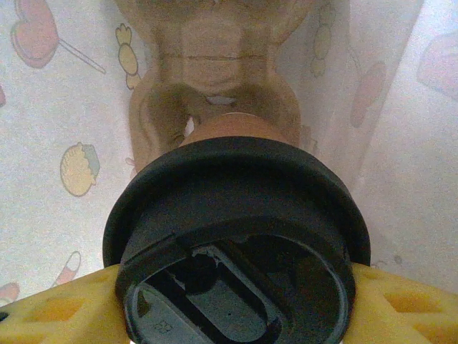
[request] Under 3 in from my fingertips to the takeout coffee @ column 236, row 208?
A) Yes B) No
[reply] A
